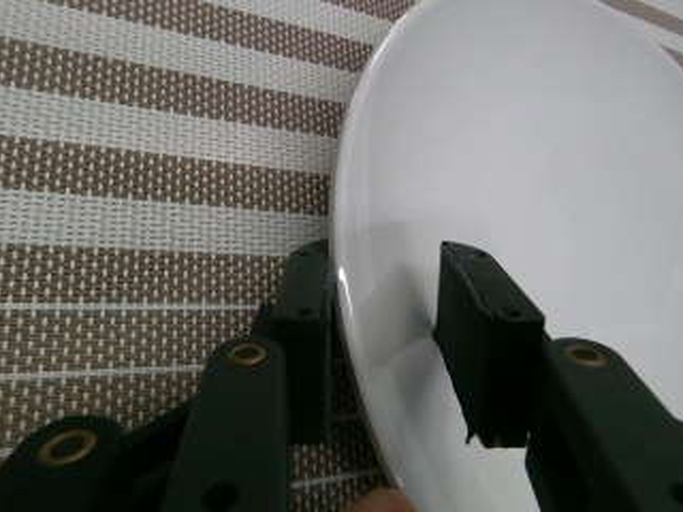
[INFO] the spot at pixel (35, 336) observed depth: 86 mm
[INFO] the spot at pixel (445, 280) range from camera: 94 mm
[INFO] larger camera distance the spot at pixel (562, 355) or the spot at pixel (643, 342): the spot at pixel (643, 342)
